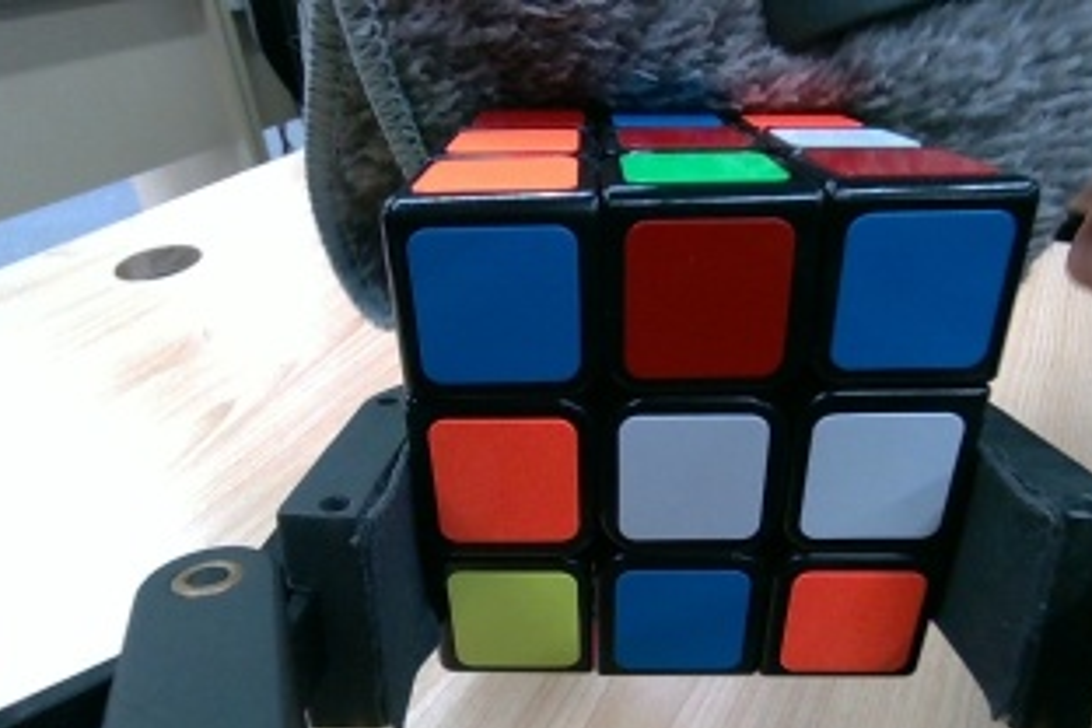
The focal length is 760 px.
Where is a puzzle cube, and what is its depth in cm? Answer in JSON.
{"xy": [694, 421], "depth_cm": 7.9}
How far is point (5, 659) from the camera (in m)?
0.23
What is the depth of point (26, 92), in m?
1.38
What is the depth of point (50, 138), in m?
1.43
